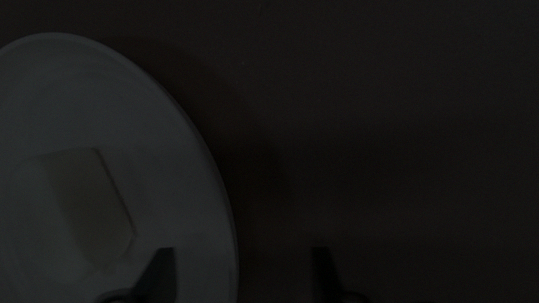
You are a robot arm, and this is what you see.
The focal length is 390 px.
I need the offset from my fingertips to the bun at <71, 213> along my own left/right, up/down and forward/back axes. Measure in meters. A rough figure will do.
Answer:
left: 0.08, then up: 0.02, then forward: 0.02
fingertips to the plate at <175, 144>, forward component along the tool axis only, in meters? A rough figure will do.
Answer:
0.02
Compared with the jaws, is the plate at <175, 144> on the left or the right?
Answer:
left
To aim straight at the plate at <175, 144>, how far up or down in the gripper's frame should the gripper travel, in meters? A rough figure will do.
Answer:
up: 0.05
